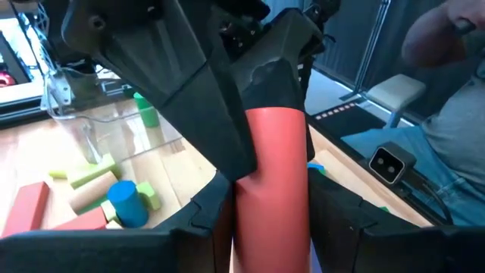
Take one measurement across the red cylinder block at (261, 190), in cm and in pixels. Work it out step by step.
Real size ≈ 2.5 cm
Opposite edges: (236, 191), (307, 189)
Apparent size = √((307 − 236)² + (191 − 189)²) = 71 px
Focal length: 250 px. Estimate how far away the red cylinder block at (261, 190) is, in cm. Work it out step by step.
Distance = focal length × real size / apparent size = 250 × 2.5 / 71 = 8.8 cm
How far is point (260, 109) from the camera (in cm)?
8.8
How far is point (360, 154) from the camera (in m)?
0.409
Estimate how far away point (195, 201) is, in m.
0.073
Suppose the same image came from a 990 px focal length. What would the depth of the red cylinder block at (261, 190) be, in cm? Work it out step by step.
Distance = focal length × real size / apparent size = 990 × 2.5 / 71 = 34.9 cm
